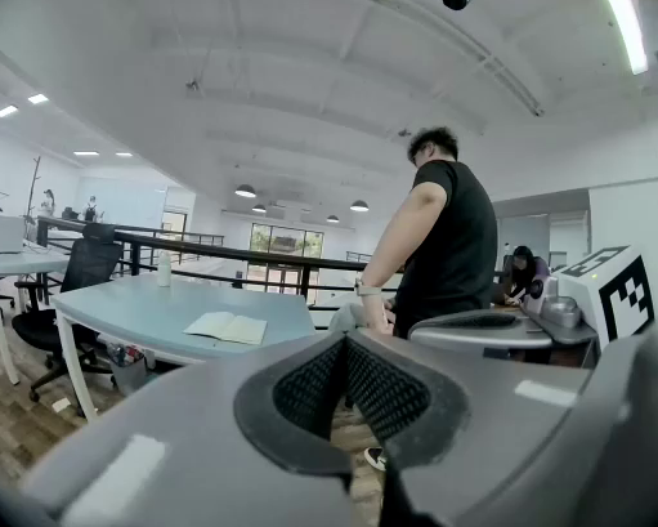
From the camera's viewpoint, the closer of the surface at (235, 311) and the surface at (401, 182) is the surface at (235, 311).
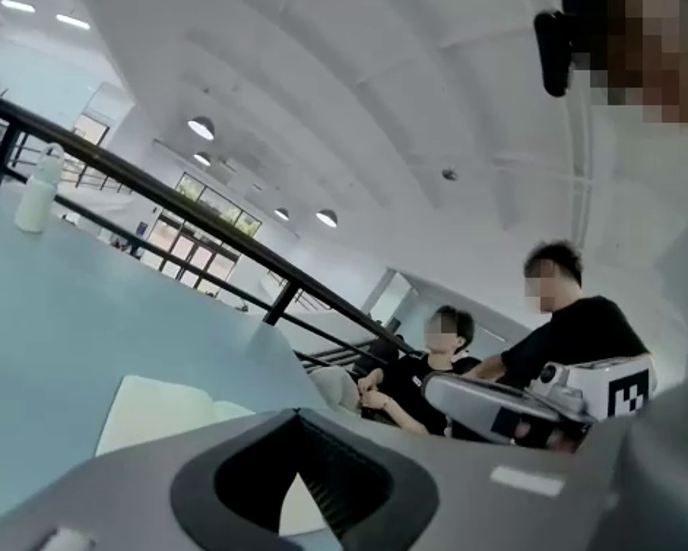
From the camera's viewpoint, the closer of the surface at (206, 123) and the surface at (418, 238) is the surface at (206, 123).
